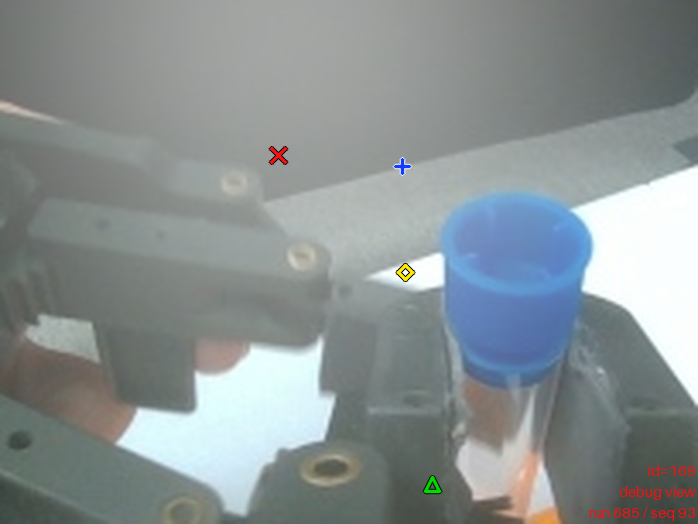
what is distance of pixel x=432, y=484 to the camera 72 millimeters
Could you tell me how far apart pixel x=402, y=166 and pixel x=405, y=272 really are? 919 millimeters
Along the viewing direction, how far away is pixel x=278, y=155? 1191 millimeters
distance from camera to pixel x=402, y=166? 1281 millimeters
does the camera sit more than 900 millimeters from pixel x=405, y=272 nope
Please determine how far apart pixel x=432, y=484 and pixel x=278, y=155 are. 1141 millimeters
